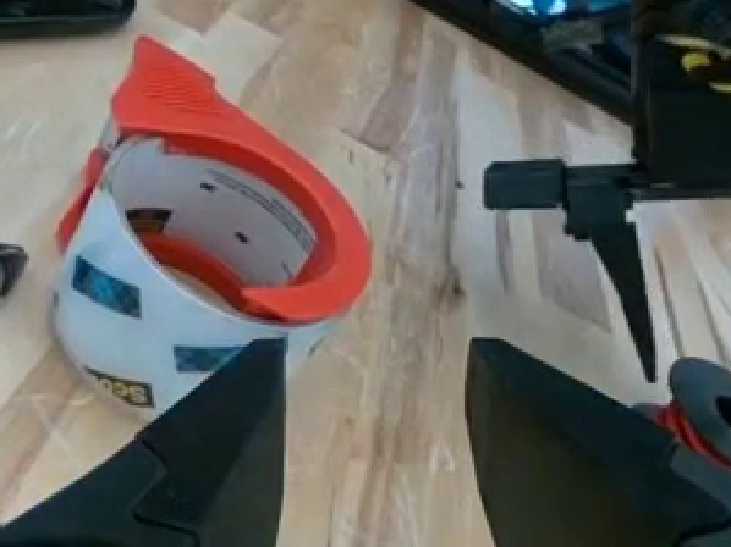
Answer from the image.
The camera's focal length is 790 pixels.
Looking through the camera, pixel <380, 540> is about 25.0 cm away.
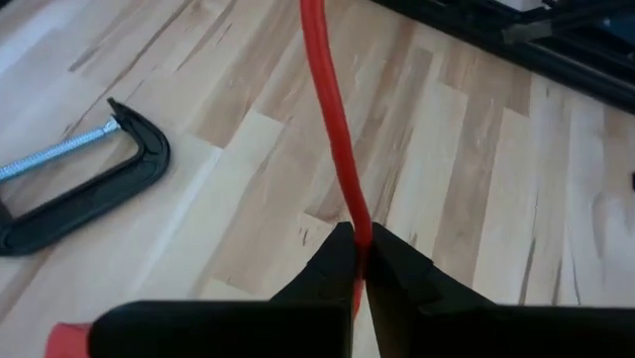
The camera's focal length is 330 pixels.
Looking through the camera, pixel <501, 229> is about 32.3 cm away.
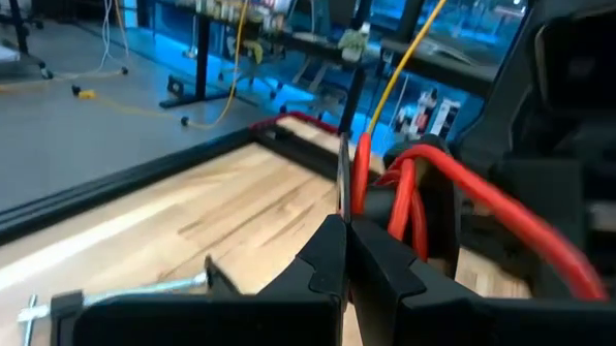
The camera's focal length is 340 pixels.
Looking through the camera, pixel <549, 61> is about 12.4 cm away.
